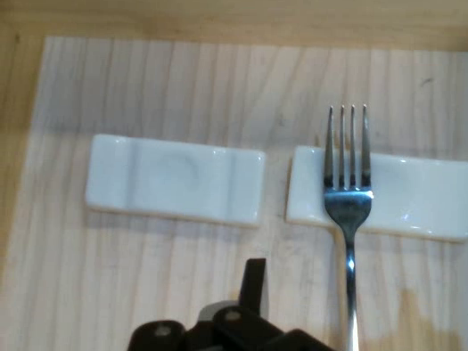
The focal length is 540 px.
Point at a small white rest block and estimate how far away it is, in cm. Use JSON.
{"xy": [139, 175], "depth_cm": 31.5}
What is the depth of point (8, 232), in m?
0.333
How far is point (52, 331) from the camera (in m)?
0.318
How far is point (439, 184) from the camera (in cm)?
29.9
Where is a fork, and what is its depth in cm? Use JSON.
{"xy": [348, 201], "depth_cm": 29.6}
